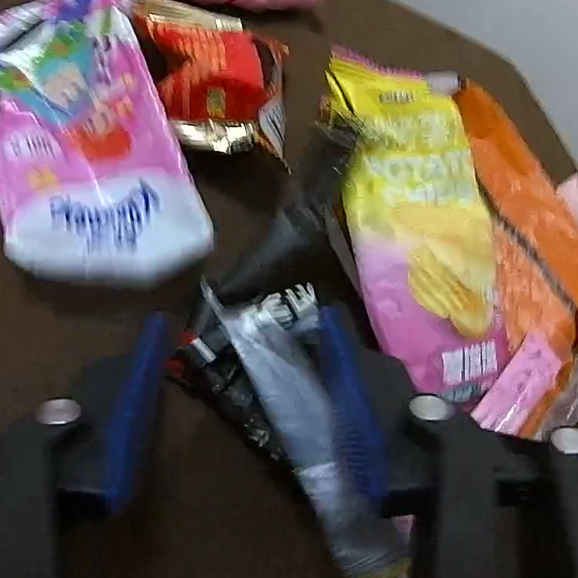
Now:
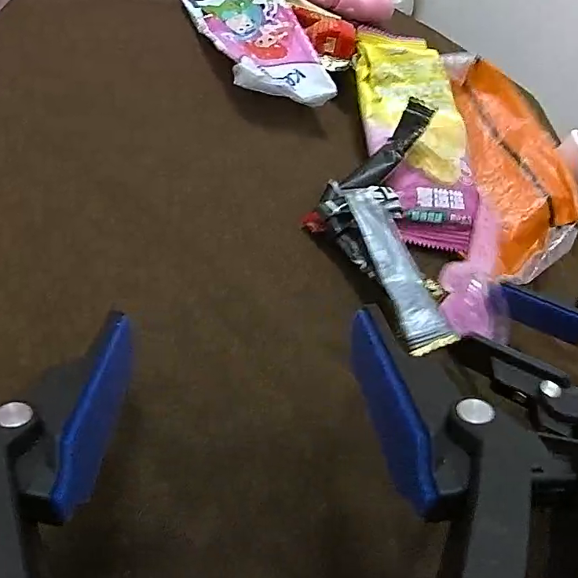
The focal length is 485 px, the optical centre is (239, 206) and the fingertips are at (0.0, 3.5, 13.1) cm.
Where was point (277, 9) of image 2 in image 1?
[116, 48]
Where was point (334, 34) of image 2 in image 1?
[220, 81]
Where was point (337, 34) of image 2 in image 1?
[225, 82]
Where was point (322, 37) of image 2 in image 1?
[201, 90]
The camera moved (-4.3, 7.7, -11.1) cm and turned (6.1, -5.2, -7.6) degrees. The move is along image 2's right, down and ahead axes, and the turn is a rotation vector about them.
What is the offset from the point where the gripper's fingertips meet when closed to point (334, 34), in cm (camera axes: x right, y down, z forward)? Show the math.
Match in image 1: (220, 81)
Lens distortion: too large to triangulate
Depth by eye ≈ 26.8 cm
Right of the camera ≈ 5.6 cm
Down from the camera ≈ -10.1 cm
Offset = (right, down, depth) − fingertips = (5.6, -10.1, 26.8) − (0.0, 3.5, 13.1) = (5.6, -13.6, 13.7) cm
Between the fingers? no
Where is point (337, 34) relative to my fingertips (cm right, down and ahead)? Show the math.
Match in image 1: (225, 82)
Lens distortion: too large to triangulate
Depth by eye ≈ 26.7 cm
Right of the camera ≈ 5.7 cm
Down from the camera ≈ -10.0 cm
Offset = (right, down, depth) − fingertips = (5.7, -10.0, 26.7) − (0.0, 3.5, 13.1) = (5.7, -13.5, 13.6) cm
Between the fingers? no
